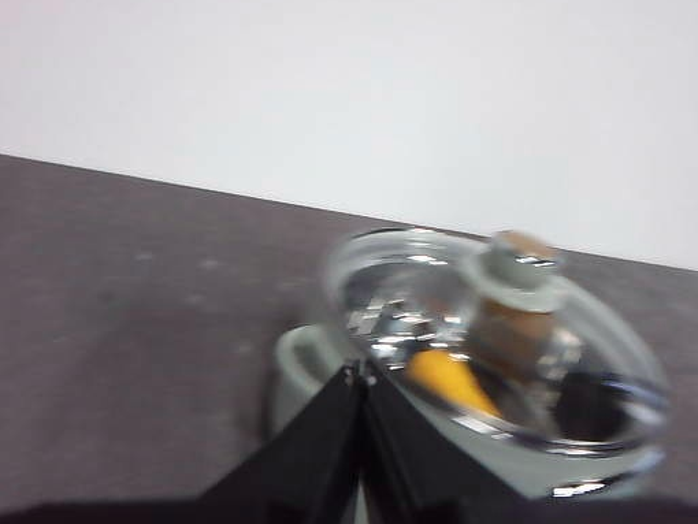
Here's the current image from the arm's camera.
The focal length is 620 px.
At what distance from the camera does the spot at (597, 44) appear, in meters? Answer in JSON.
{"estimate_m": 0.843}
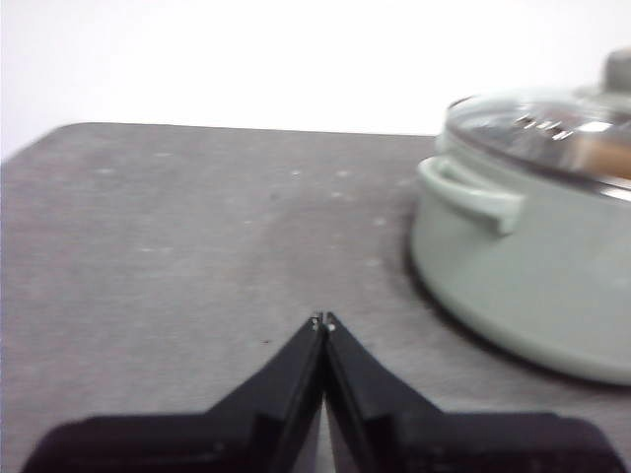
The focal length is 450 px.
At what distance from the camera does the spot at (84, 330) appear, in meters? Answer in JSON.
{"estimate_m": 0.309}
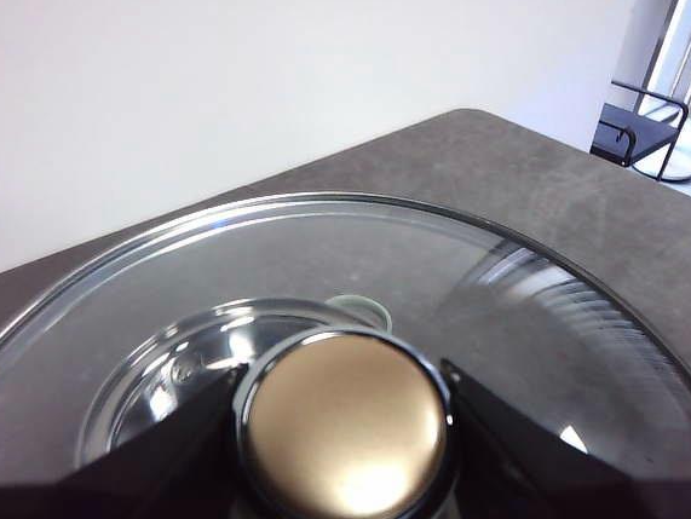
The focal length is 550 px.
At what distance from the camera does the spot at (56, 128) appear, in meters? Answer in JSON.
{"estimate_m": 0.665}
